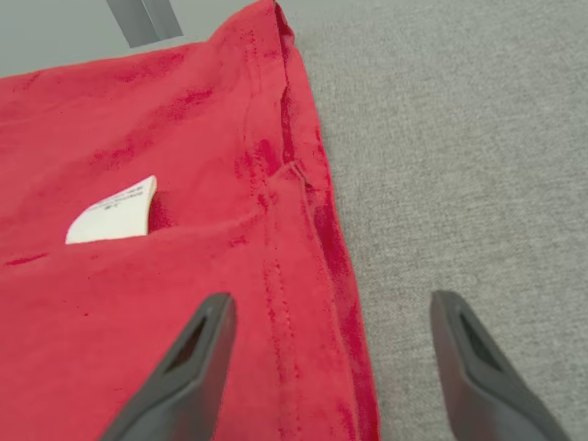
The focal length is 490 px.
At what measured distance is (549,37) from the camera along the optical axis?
0.222 metres

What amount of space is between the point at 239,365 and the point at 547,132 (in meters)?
0.135

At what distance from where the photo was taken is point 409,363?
12.5 cm

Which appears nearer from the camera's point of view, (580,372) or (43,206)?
(580,372)

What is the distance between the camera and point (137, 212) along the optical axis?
0.566 feet

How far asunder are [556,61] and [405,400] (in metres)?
0.163

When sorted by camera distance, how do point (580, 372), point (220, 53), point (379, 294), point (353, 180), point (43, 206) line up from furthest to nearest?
point (220, 53) → point (43, 206) → point (353, 180) → point (379, 294) → point (580, 372)

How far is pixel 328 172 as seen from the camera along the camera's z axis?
0.180 m

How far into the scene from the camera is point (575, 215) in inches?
5.72

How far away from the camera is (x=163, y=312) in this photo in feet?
0.463

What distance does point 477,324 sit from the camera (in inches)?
3.63

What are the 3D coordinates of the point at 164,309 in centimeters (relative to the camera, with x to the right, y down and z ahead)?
(-3.7, 2.6, 14.2)

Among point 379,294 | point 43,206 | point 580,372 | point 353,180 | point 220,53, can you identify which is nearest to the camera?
point 580,372

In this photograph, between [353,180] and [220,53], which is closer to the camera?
[353,180]

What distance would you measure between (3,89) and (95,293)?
0.169m

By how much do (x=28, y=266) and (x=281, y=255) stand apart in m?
0.091

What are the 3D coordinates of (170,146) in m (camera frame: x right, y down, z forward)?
(-0.052, -0.030, 0.215)

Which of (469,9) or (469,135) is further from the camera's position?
(469,9)

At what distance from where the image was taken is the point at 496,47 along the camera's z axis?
0.226 metres

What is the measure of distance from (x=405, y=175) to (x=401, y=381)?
7.9 centimetres

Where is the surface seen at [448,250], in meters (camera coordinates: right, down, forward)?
(0.047, 0.009, 0.147)

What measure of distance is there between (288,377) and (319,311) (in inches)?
0.70

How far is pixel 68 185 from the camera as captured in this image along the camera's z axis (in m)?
0.207
